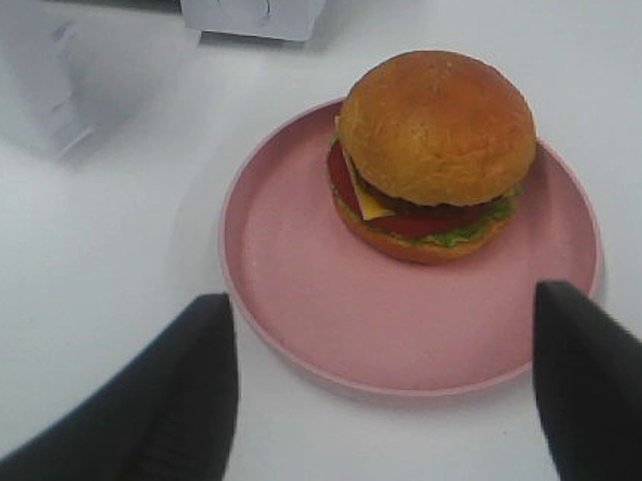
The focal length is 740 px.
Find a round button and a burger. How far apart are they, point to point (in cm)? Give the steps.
Round button: pixel (245, 3), depth ≈ 51.6 cm
Burger: pixel (432, 148), depth ≈ 36.7 cm
Difference across the image ≈ 15.5 cm
Depth difference = 51.6 − 36.7 = 14.9 cm
Straight-line distance = √(difference across the image² + depth difference²) = √(15.5² + 14.9²) = 21.5 cm
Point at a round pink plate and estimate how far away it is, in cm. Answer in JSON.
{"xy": [370, 320], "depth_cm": 39.5}
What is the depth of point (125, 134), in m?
0.49
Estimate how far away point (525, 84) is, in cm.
54.1
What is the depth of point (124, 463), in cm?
7.3
